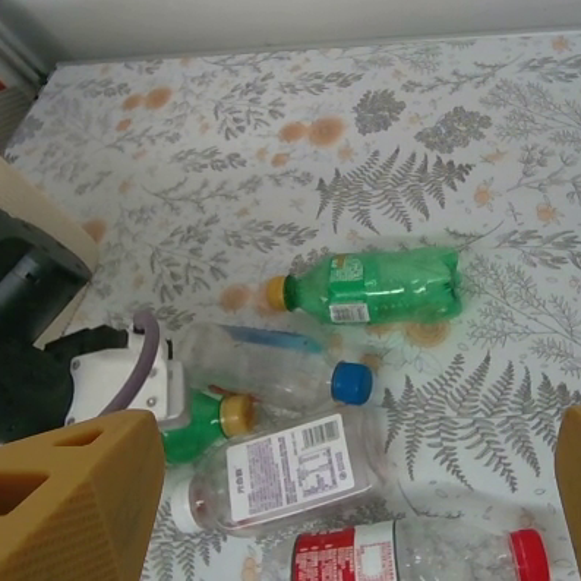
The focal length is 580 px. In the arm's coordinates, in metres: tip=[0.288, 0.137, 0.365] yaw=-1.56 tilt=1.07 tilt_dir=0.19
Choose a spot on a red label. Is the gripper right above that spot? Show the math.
Red label: at (325, 556)
Going straight down, the gripper lands at: (516, 559)
Gap right in the image ≈ -0.112 m
Gap up in the image ≈ 0.002 m
Image right, in the arm's axes = (cos(yaw), sin(yaw)) = (cos(-1.56), sin(-1.56)) = (0.011, -1.000)
Image up, in the arm's axes = (-sin(yaw), cos(yaw)) = (1.000, 0.011)
Move = gap right × image right + gap up × image up = -0.112 × (0.011, -1.000) + 0.002 × (1.000, 0.011) = (0.001, 0.112) m
New position = tip + move = (0.288, 0.137) + (0.001, 0.112) = (0.289, 0.249) m
Length of the move = √(0.001² + 0.112²) = 0.112 m
Lined up (within 0.02 m)? 0.112 ≥ 0.02, so no
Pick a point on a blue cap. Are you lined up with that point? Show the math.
Blue cap: at (351, 384)
Going straight down, the gripper lands at: (516, 559)
Gap right in the image ≈ -0.102 m
Gap up in the image ≈ 0.115 m
Image right, in the arm's axes = (cos(yaw), sin(yaw)) = (cos(-1.56), sin(-1.56)) = (0.011, -1.000)
Image up, in the arm's axes = (-sin(yaw), cos(yaw)) = (1.000, 0.011)
Move = gap right × image right + gap up × image up = -0.102 × (0.011, -1.000) + 0.115 × (1.000, 0.011) = (0.114, 0.103) m
New position = tip + move = (0.288, 0.137) + (0.114, 0.103) = (0.402, 0.240) m
Length of the move = √(0.114² + 0.103²) = 0.154 m
Lined up (within 0.02 m)? 0.154 ≥ 0.02, so no
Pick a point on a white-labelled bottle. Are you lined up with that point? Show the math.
White-labelled bottle: at (281, 473)
Going straight down, the gripper lands at: (516, 559)
Gap right in the image ≈ -0.154 m
Gap up in the image ≈ 0.057 m
Image right, in the arm's axes = (cos(yaw), sin(yaw)) = (cos(-1.56), sin(-1.56)) = (0.011, -1.000)
Image up, in the arm's axes = (-sin(yaw), cos(yaw)) = (1.000, 0.011)
Move = gap right × image right + gap up × image up = -0.154 × (0.011, -1.000) + 0.057 × (1.000, 0.011) = (0.055, 0.155) m
New position = tip + move = (0.288, 0.137) + (0.055, 0.155) = (0.343, 0.292) m
Length of the move = √(0.055² + 0.155²) = 0.164 m
Lined up (within 0.02 m)? 0.164 ≥ 0.02, so no
